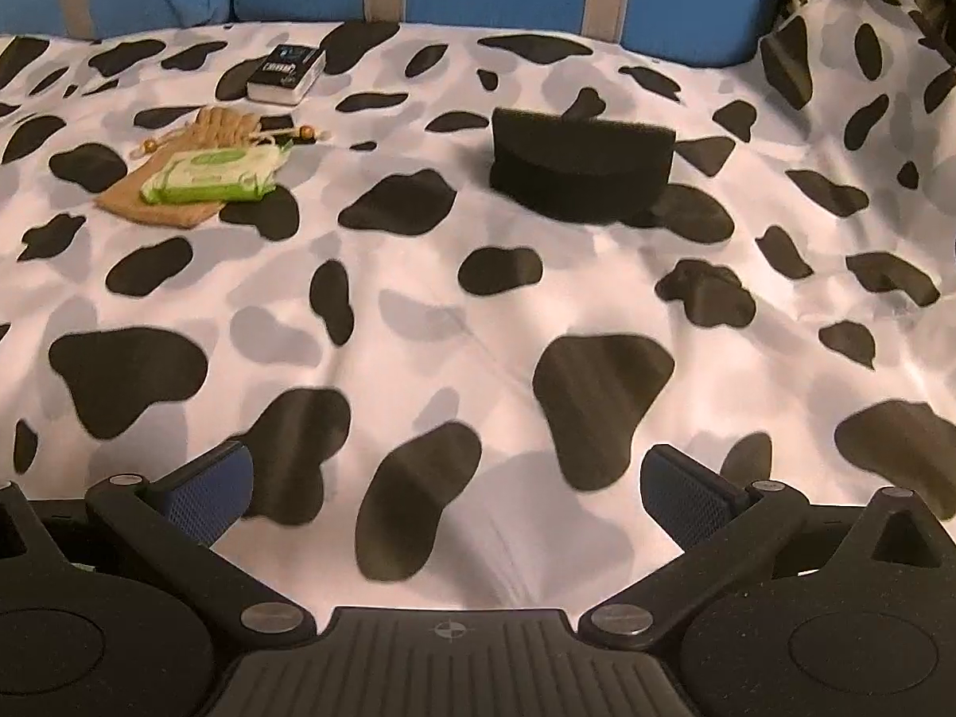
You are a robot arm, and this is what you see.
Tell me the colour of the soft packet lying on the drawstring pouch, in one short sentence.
The packet is green and white.
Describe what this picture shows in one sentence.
A two-fingered gripper faces a spotted cloth on which lie a drawstring pouch with a soft packet on it, a small dark box with white sides, and a black case-like object.
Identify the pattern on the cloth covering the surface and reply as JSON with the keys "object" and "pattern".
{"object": "cloth", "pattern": "cow print with irregular black and grey patches on white"}
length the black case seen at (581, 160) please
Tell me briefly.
Measured end to end, the black case seen at (581, 160) is approximately 116 millimetres.
